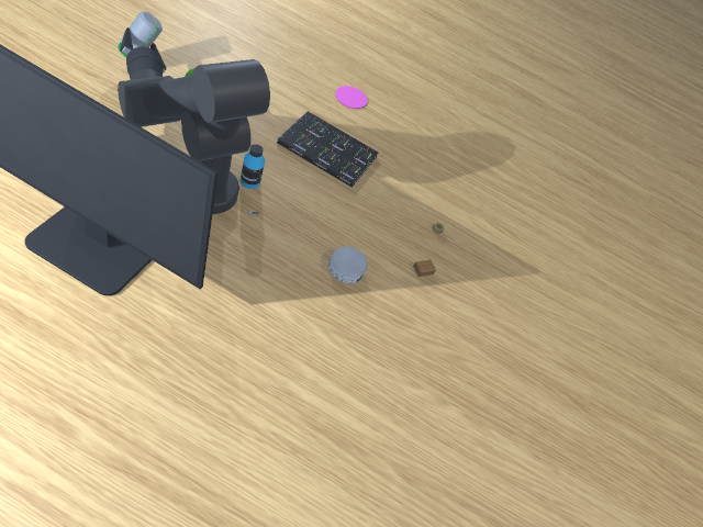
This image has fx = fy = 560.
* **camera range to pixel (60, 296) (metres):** 1.08
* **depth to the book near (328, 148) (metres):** 1.52
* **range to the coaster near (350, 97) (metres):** 1.70
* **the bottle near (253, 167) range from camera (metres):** 1.32
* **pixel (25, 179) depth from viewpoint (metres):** 1.10
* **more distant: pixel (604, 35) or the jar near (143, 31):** pixel (604, 35)
